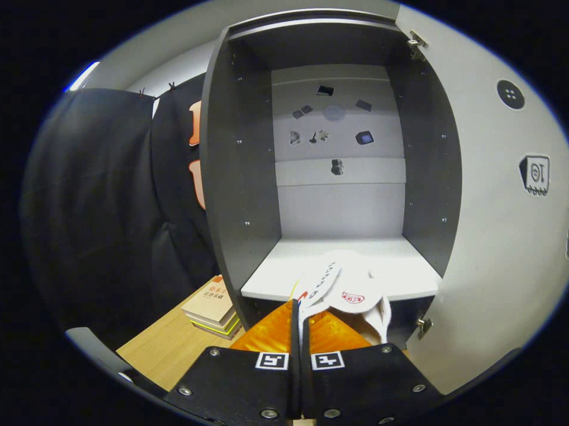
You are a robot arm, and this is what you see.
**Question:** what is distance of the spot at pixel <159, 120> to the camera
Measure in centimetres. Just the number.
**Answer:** 69.1

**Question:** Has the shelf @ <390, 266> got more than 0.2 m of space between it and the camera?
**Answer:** yep

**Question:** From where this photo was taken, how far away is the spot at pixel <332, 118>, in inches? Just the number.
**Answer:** 17.3

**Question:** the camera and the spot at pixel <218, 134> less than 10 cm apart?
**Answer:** nope

